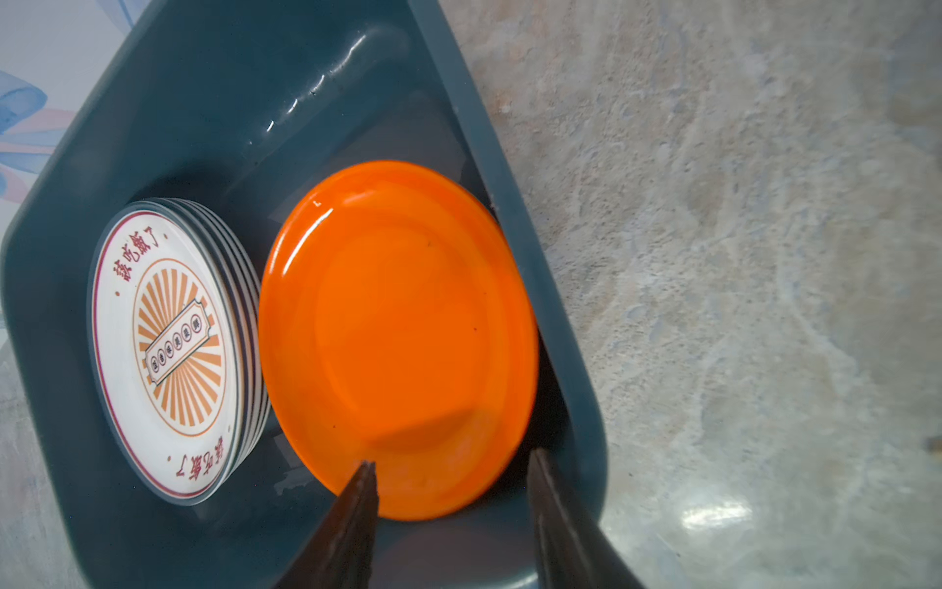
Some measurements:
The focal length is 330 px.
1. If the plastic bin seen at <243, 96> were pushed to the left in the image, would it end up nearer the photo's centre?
no
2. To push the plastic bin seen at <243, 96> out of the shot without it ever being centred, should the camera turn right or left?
right
